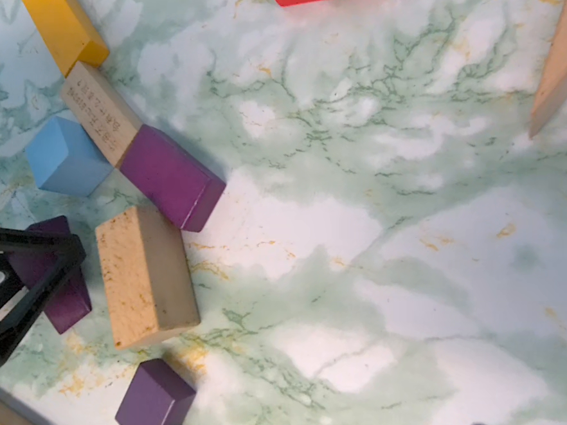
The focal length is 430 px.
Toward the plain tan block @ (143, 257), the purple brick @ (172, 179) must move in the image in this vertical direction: down.
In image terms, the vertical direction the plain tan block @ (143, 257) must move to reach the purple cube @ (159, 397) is down.
